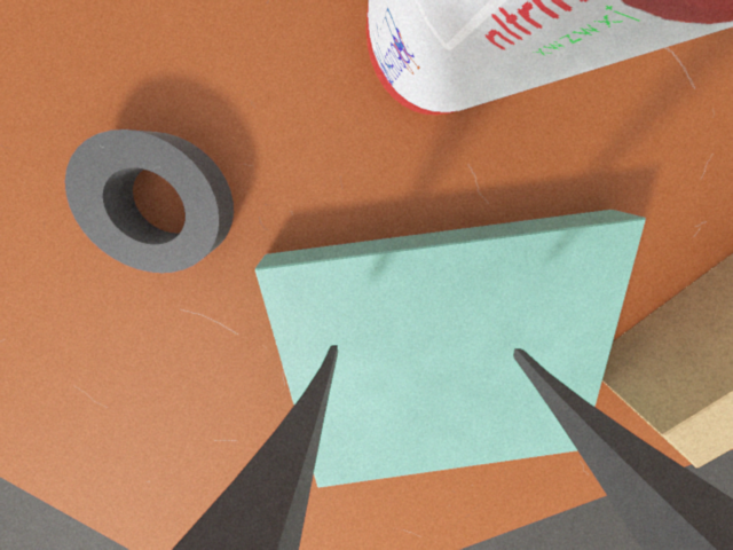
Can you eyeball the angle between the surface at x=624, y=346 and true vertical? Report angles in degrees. 0°
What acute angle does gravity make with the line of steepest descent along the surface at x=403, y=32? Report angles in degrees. 0°
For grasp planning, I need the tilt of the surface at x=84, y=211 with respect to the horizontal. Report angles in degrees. 0°
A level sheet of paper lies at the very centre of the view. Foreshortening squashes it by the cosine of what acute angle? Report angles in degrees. 24°
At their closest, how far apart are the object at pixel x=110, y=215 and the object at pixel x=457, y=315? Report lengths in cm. 2.0 centimetres
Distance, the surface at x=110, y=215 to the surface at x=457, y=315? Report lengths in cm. 16.4 centimetres
